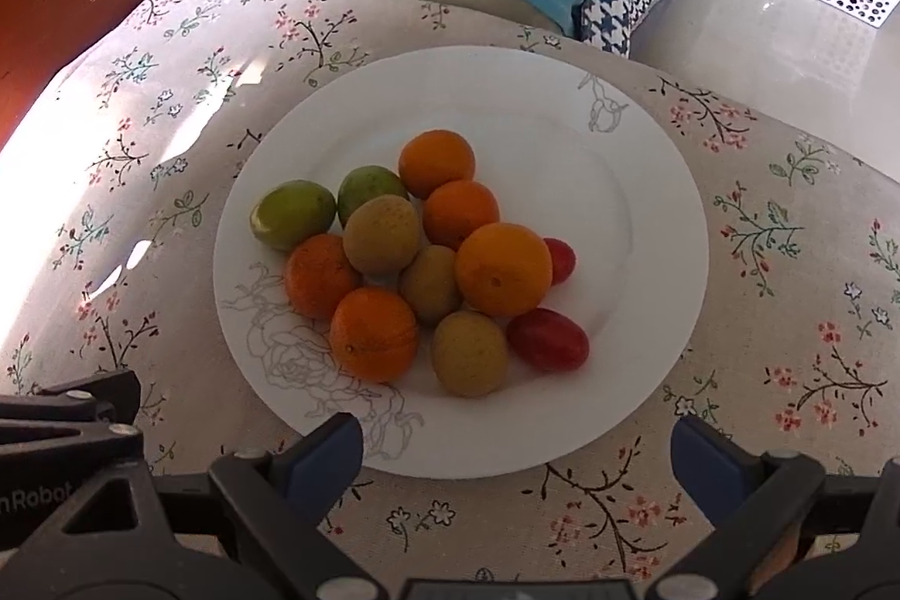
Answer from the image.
Question: Which is physically smaller: the white plate located at [573, 159], or the red tomato located at [543, 338]? Format: JSON
Answer: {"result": "red tomato"}

Question: Is the orange located at [504, 268] skinnier than 0.65 inches? Format: JSON
Answer: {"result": false}

Question: Compared to the red tomato located at [543, 338], which way vertically is the white plate located at [573, 159] in the image, down or up? Format: JSON
Answer: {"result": "up"}

Question: Toward the white plate located at [573, 159], does the orange located at [504, 268] need to move up or down in the image? Format: JSON
Answer: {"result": "up"}

